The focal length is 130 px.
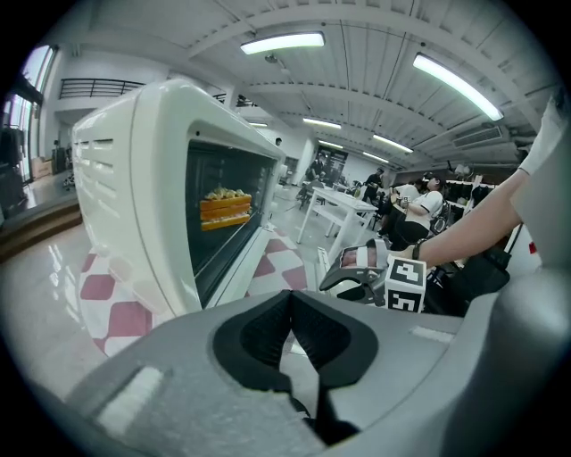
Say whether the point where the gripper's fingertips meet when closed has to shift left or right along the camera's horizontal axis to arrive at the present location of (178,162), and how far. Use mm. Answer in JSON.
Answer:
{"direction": "left", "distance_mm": 64}

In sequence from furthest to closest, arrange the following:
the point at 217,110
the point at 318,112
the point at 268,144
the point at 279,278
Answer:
the point at 318,112
the point at 279,278
the point at 268,144
the point at 217,110

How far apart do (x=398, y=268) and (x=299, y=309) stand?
0.187 meters

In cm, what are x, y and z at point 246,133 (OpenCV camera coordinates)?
(-3.8, -8.7, 11.2)

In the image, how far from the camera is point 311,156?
4456 millimetres

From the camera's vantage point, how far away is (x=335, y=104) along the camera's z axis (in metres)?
2.633

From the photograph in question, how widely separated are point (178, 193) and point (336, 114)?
15.313 ft

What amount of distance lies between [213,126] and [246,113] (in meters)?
5.884

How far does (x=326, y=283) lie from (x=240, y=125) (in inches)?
11.53

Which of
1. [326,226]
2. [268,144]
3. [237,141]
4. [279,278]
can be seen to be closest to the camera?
[237,141]

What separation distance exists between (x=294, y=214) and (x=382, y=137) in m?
3.407

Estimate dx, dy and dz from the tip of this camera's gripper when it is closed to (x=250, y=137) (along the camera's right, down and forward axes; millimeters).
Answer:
(-46, -143, 13)

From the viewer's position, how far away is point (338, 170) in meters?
4.380

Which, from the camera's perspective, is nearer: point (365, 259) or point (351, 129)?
point (365, 259)

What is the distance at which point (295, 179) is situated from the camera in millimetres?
4525

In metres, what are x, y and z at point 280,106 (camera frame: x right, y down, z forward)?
(-0.195, -3.685, 3.433)

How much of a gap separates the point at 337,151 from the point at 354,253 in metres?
5.066

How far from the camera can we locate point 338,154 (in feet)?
14.038

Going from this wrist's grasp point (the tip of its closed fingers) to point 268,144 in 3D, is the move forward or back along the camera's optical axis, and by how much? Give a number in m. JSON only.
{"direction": "forward", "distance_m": 0.085}

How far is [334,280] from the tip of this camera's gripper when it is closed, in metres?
0.176

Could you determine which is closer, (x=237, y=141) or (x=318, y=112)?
(x=237, y=141)

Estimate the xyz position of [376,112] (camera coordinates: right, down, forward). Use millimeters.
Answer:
(2122, -2647, 2299)

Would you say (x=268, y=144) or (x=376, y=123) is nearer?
(x=268, y=144)

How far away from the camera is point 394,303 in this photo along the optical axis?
0.162 metres

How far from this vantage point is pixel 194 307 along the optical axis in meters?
0.107

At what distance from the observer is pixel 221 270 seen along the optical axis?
0.234 meters

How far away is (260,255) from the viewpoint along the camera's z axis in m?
0.322
